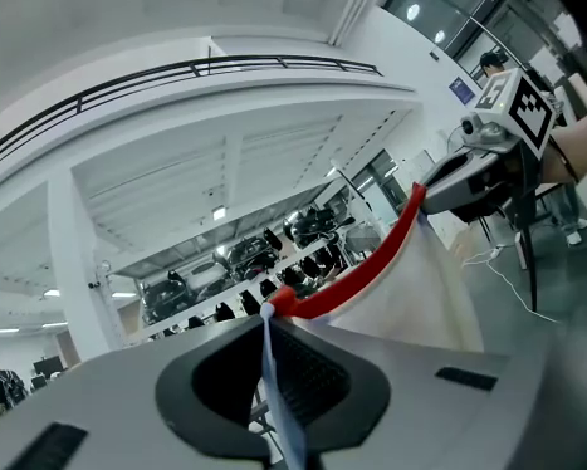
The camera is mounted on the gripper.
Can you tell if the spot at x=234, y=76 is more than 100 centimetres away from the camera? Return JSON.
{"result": true}

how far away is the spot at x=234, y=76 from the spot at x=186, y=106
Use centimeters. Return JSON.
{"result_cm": 54}

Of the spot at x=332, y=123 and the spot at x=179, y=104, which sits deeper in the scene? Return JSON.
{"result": "spot at x=332, y=123"}

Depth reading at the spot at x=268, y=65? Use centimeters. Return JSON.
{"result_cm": 204}

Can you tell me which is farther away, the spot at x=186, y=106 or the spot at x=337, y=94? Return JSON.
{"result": "spot at x=337, y=94"}

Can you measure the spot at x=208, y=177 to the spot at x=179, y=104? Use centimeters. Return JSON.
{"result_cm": 122}

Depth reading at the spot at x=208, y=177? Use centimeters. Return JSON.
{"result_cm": 232}

